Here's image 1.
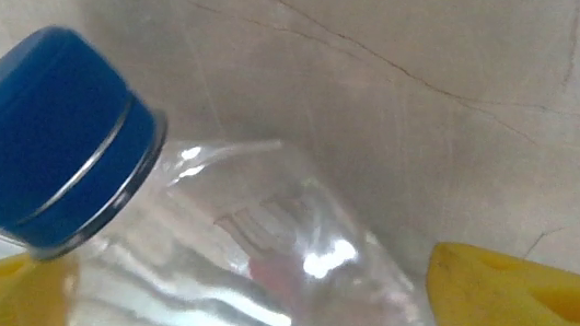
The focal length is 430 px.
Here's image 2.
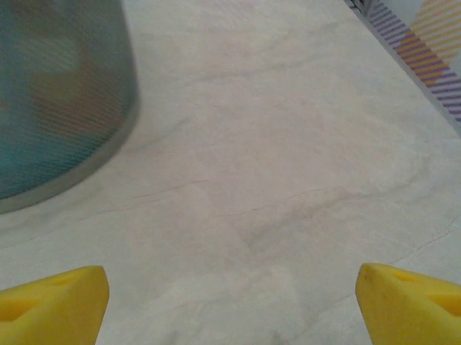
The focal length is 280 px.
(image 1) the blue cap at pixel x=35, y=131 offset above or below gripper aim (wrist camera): up: 4.4 centimeters
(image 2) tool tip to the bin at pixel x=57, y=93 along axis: 11.0 centimeters
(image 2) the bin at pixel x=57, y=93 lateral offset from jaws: left: 10.7 centimeters
